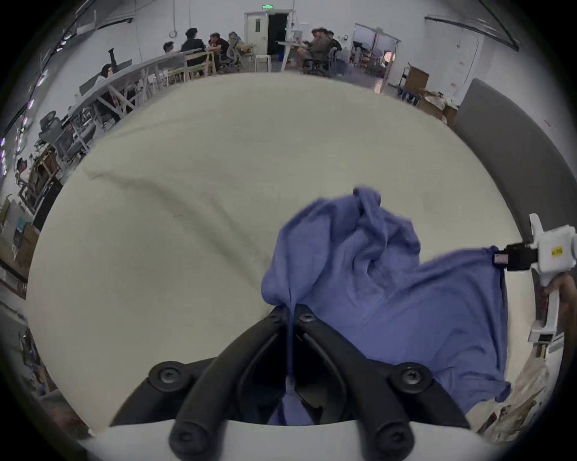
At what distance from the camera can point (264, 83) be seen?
54.7 cm

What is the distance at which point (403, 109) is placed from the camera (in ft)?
2.050

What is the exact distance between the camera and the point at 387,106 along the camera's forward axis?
0.560 meters

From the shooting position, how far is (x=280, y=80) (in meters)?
0.594

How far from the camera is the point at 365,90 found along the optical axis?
689 mm

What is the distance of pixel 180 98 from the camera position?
472mm

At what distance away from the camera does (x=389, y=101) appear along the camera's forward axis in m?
0.651

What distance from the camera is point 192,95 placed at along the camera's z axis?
479 mm

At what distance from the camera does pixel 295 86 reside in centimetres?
53.8
